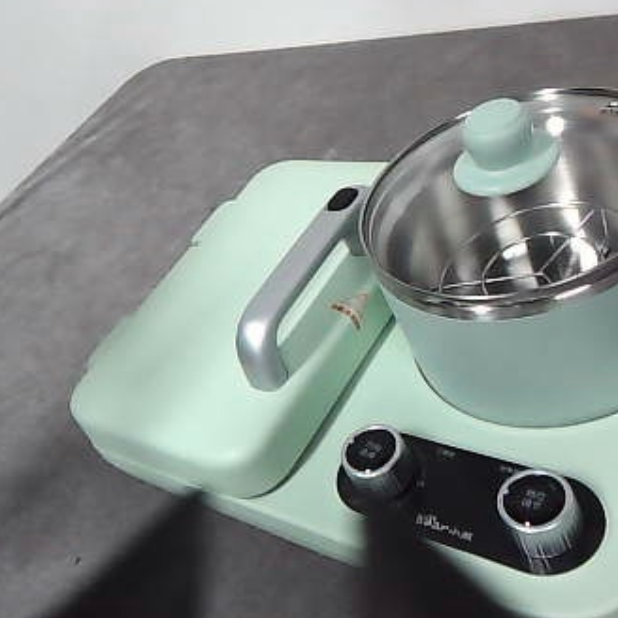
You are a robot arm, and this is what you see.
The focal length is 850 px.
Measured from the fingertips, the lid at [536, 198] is 32 cm away.
